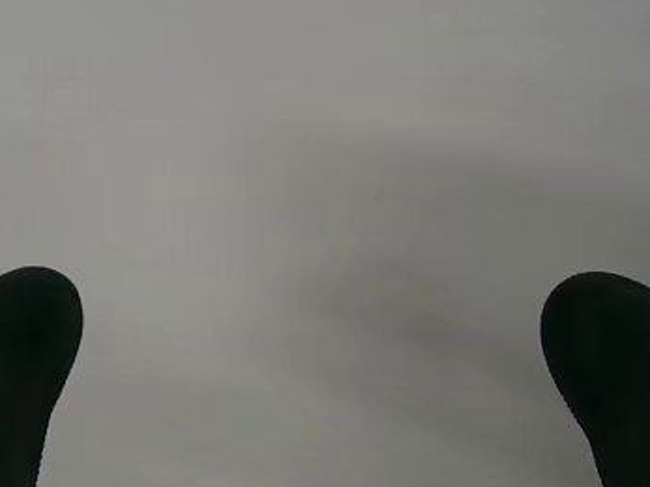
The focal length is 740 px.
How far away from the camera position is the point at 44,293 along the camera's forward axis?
91 millimetres

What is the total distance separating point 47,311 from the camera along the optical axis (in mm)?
89

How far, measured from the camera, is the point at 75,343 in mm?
100

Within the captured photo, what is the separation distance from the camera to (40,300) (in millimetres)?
89

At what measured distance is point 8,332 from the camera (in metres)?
0.076
